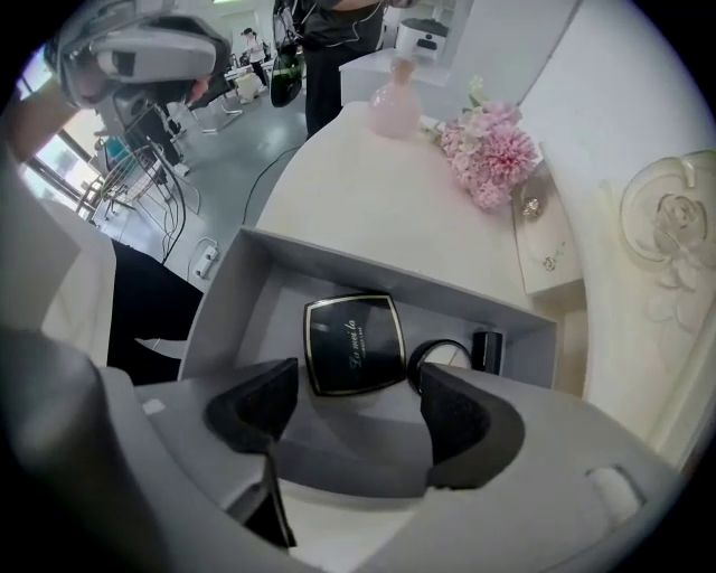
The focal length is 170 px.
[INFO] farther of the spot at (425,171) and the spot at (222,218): The spot at (222,218).
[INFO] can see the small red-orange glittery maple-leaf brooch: No.
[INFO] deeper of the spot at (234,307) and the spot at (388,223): The spot at (388,223).
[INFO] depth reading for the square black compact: 10.4 cm.
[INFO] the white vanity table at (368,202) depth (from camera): 16.2 cm.
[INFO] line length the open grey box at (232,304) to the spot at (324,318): 6.5 cm.
